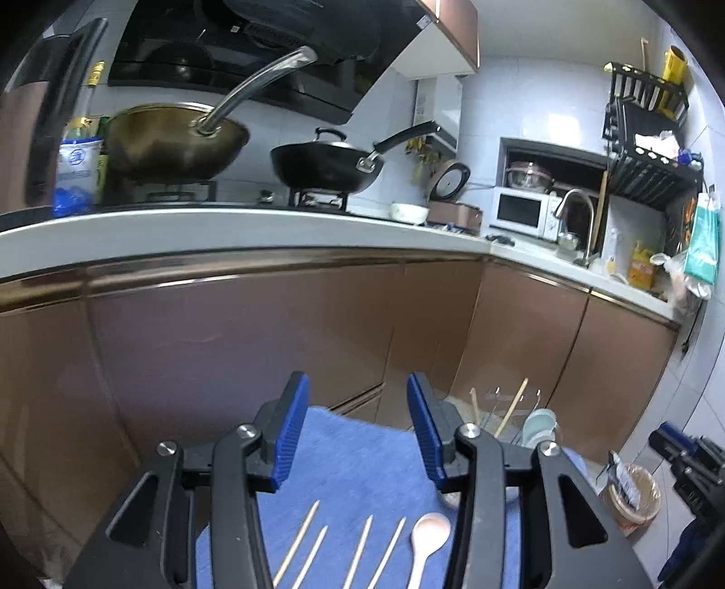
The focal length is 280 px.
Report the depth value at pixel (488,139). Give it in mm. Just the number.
1352
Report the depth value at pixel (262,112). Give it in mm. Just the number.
731
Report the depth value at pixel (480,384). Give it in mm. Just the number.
1099
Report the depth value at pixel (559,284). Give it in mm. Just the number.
824
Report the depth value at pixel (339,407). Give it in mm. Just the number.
573
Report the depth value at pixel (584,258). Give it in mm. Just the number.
1005
